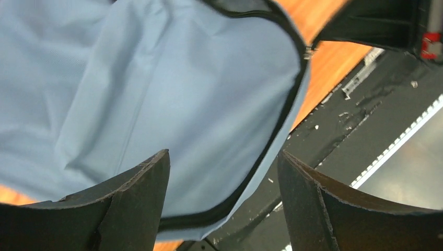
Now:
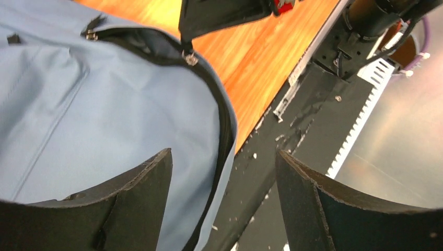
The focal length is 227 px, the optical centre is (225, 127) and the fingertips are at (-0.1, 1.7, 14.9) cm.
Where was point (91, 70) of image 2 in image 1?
[176, 16]
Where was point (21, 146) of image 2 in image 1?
[131, 87]
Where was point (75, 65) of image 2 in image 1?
[165, 11]
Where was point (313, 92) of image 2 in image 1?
[387, 75]
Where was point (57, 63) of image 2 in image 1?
[152, 10]
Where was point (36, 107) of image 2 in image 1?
[140, 50]
